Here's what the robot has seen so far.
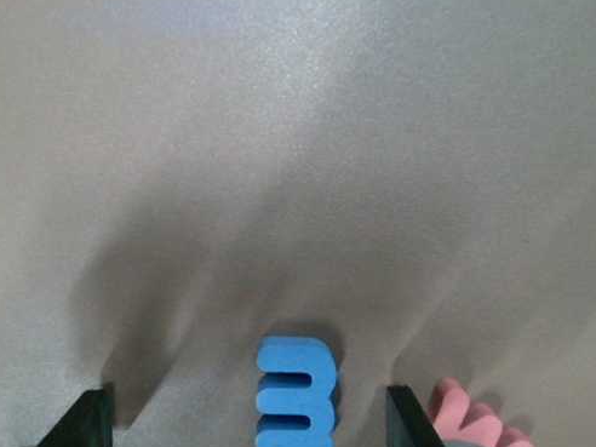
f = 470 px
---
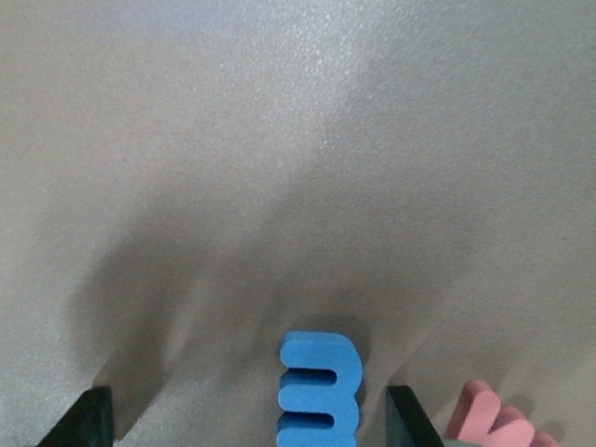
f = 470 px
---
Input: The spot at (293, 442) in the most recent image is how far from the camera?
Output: 14.0 centimeters
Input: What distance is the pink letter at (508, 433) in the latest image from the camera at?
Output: 14.0 centimeters
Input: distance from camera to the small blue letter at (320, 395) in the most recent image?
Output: 13.8 centimeters
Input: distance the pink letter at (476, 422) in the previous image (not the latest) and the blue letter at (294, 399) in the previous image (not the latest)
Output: 5.6 centimeters
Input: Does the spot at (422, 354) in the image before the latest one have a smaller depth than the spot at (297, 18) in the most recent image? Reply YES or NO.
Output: NO
